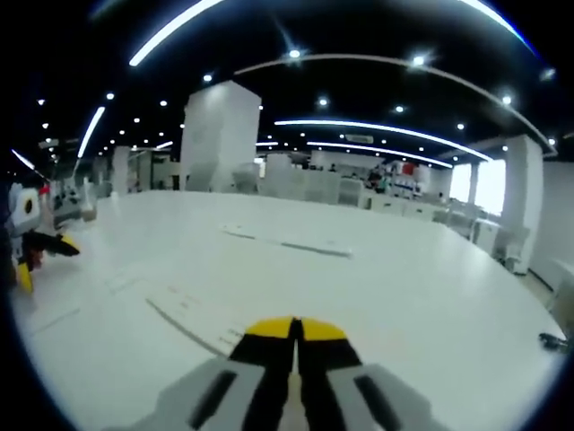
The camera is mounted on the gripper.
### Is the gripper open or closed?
The gripper is closed, with its two yellow-tipped fingers together.

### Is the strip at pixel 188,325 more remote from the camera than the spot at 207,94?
No

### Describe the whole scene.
A black gripper with yellow fingertips points out over a large white table with a couple of long, thin, pale objects lying on it. Another device with black and yellow parts is at the left edge. Behind the table is a big room with white pillars, a dark ceiling and bright strip lights.

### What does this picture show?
It shows a wide-angle view from a gripper over a white table in a large, brightly lit room with a dark ceiling.

